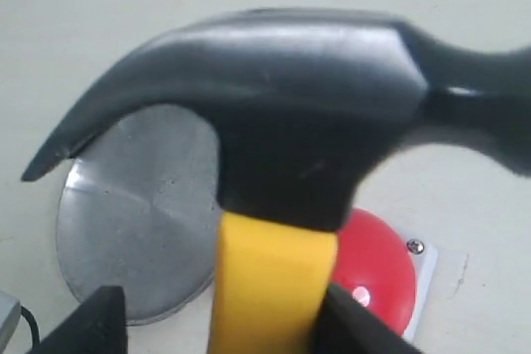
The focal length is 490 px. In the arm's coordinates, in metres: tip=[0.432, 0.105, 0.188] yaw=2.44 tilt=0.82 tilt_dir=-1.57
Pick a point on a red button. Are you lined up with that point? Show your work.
Red button: pixel (377, 264)
Going straight down, the gripper lands at: (391, 316)
Gap right in the picture: about -0.004 m
Gap up in the picture: about 0.027 m
Picture right, in the arm's axes = (cos(yaw), sin(yaw)) = (cos(2.44), sin(2.44)) = (-0.764, 0.645)
Picture up, in the arm's axes = (-sin(yaw), cos(yaw)) = (-0.645, -0.764)
Move = gap right * picture right + gap up * picture up = -0.004 * (-0.764, 0.645) + 0.027 * (-0.645, -0.764) = (-0.014, -0.023) m
Target = tip + move = (0.432, 0.105) + (-0.014, -0.023) = (0.418, 0.082) m
Length of the move = sqrt((-0.014)^2 + (-0.023)^2) = 0.027 m
Lined up (within 0.02 m)? 0.027 >= 0.02, so no
